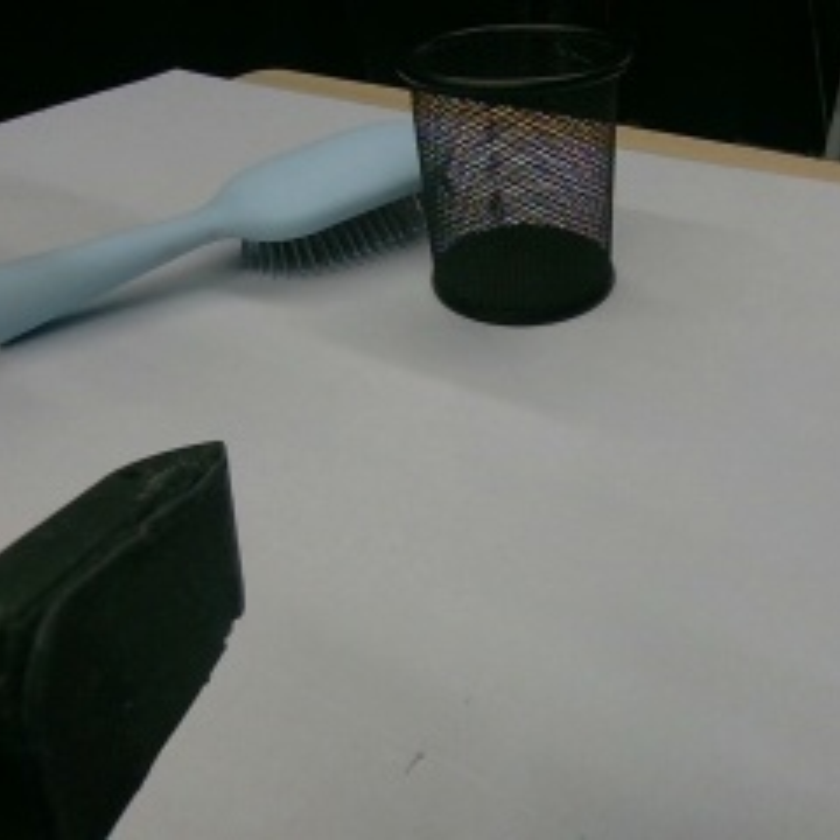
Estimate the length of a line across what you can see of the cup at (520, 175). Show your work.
Physical size ~ 7.6 cm
Opposite edges: (421, 175), (614, 175)
Size in the image = 614 - 421 = 193 px
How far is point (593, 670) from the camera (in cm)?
19.7
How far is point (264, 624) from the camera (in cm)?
20.8
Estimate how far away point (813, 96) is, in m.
1.68
